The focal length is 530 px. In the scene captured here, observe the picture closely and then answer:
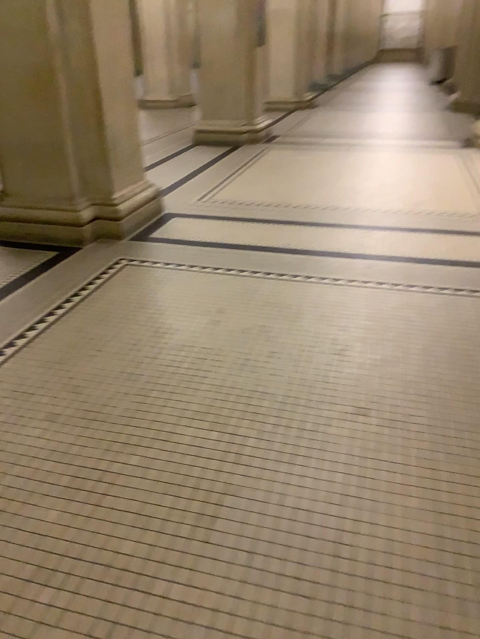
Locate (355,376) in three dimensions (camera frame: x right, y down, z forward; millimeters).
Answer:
(457, 254, 2082)

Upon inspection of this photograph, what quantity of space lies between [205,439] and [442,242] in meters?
2.31

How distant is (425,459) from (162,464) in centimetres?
83

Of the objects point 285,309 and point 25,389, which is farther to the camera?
point 285,309

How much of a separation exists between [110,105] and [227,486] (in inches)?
108

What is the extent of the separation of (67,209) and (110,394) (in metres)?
2.00

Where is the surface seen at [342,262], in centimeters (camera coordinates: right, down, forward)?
(62, -30, 317)

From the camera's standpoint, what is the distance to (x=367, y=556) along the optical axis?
1362mm

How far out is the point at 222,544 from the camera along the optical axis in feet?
4.61

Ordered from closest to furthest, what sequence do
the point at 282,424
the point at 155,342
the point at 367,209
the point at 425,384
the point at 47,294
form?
the point at 282,424 < the point at 425,384 < the point at 155,342 < the point at 47,294 < the point at 367,209

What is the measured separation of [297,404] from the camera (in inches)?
76.3

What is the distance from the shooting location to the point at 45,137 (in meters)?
3.48

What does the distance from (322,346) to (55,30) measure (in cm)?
248

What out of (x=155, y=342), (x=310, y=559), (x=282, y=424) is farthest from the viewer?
(x=155, y=342)

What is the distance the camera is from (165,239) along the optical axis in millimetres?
3600

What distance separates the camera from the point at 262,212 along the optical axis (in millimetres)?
4090

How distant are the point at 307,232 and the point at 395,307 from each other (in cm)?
122

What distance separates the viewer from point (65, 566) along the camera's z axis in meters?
1.36

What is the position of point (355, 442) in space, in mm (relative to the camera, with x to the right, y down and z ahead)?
(383, 428, 1748)

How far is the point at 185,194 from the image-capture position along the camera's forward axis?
4.52 metres

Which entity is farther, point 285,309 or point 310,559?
point 285,309

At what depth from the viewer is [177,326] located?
8.21ft
